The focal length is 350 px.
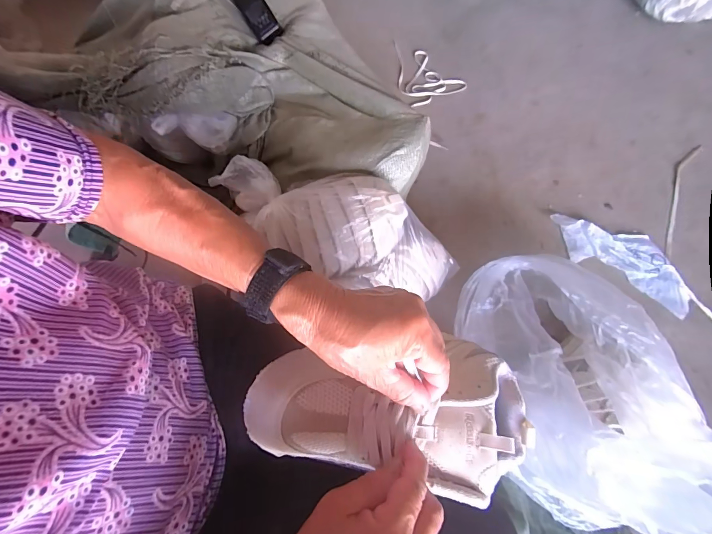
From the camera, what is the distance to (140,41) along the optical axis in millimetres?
610

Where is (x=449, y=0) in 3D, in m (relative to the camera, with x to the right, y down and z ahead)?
(0.279, -0.797, 1.044)

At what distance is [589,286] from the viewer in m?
0.592

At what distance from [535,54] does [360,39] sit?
49.1 cm

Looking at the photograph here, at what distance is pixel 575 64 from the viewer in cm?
96.3

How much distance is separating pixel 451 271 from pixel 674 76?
864 millimetres

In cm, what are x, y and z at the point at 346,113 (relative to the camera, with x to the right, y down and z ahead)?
(-1.9, -31.0, 70.5)

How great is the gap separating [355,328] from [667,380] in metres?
0.567

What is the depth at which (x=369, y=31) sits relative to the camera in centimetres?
97.3

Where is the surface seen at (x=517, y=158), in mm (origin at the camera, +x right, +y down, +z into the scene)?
(401, -269, 866)

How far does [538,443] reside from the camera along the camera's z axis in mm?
486

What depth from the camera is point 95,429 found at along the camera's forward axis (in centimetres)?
19.9

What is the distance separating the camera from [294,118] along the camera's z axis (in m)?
0.713

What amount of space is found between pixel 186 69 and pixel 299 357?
57.3 cm

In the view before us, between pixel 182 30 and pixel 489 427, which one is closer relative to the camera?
pixel 489 427

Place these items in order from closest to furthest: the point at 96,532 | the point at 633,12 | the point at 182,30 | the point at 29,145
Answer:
1. the point at 29,145
2. the point at 96,532
3. the point at 182,30
4. the point at 633,12

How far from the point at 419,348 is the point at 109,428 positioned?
19.5cm

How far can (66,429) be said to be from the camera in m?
0.189

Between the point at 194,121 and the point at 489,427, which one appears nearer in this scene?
the point at 489,427

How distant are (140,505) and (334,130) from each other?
2.071 feet

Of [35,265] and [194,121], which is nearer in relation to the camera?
[35,265]

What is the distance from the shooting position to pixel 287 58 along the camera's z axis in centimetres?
72.4

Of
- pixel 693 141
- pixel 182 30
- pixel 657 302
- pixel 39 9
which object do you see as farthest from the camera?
pixel 39 9
